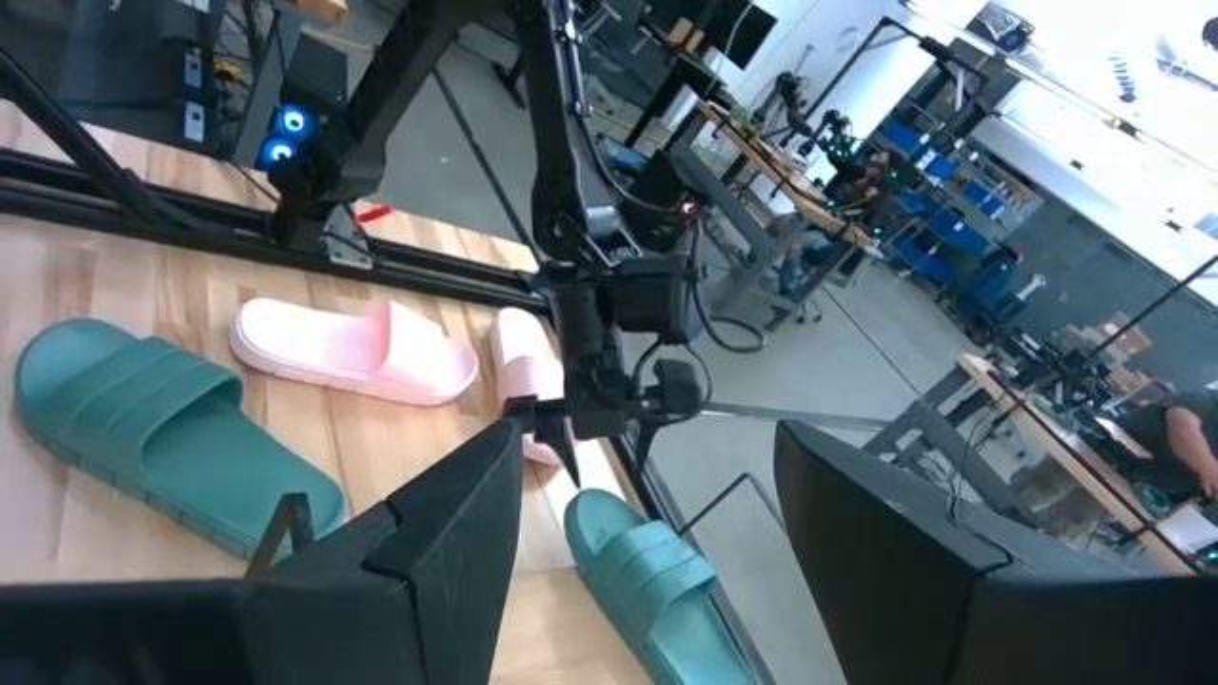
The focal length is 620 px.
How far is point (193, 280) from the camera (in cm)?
61.3
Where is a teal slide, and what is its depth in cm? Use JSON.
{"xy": [128, 406], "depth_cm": 42.6}
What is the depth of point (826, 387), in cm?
400.7
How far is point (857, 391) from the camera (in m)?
4.277
